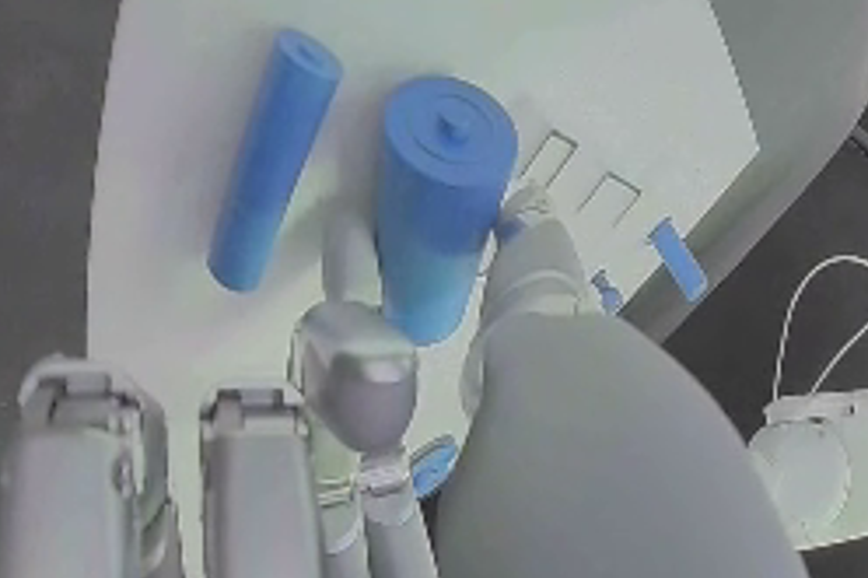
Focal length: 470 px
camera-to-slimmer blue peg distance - 9 centimetres
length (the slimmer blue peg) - 5 centimetres
